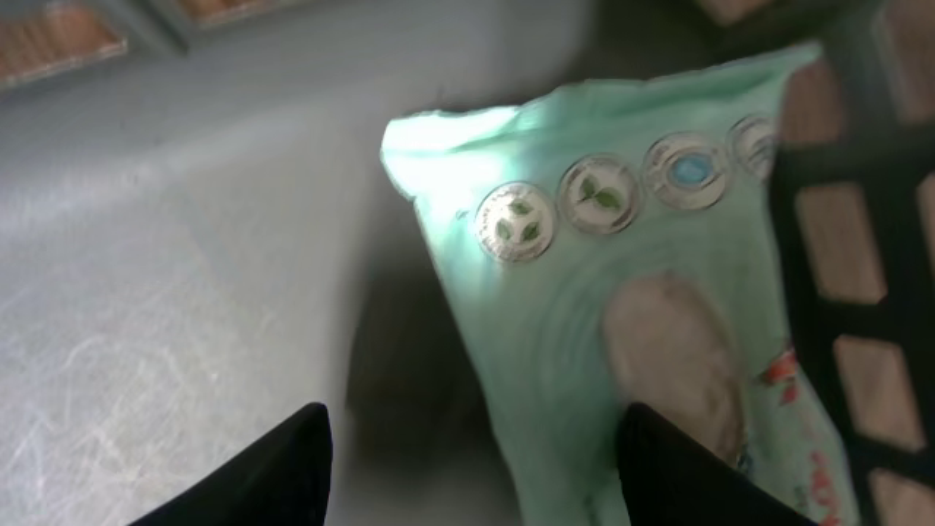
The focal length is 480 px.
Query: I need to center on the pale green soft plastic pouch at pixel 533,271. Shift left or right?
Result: From what I can see, right.
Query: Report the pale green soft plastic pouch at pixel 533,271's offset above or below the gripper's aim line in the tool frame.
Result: The gripper should go 3.1 cm up.
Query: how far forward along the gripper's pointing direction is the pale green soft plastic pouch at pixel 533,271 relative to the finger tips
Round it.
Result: Roughly 1 centimetre ahead of the tips.
